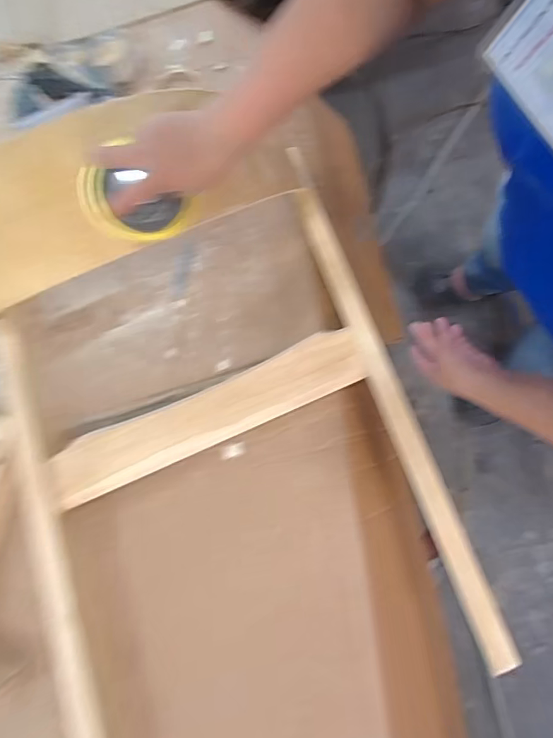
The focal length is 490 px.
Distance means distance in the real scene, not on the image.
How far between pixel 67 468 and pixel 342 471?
372 millimetres

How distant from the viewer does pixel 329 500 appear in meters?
0.70

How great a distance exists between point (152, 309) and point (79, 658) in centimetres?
45.8

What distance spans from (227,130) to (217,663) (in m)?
0.64

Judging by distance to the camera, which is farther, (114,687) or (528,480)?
(528,480)

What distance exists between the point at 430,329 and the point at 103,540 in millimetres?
519

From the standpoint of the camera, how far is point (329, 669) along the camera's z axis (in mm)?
687

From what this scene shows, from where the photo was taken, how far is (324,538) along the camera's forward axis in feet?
2.31

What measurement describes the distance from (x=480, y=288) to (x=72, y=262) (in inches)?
38.09

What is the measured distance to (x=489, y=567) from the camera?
1.27 metres

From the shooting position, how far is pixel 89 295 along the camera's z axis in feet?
2.72

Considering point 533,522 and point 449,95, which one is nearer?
point 533,522

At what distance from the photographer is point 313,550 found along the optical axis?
0.71m

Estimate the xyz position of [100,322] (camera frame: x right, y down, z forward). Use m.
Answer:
(-0.270, -0.084, 0.813)

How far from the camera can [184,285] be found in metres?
0.79

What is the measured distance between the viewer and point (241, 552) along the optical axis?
0.73 metres

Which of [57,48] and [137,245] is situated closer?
[137,245]

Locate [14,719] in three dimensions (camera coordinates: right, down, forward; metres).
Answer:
(-0.321, 0.432, 0.762)

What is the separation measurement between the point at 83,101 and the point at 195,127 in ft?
1.47

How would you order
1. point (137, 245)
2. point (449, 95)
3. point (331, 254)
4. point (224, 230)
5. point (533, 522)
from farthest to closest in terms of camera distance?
point (449, 95), point (533, 522), point (224, 230), point (331, 254), point (137, 245)

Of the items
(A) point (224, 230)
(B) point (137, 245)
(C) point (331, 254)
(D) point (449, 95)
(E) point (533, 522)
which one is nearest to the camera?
(B) point (137, 245)

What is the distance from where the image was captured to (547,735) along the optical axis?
1.24 metres

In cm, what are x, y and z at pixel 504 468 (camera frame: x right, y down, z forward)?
(61.5, 25.4, 128.9)
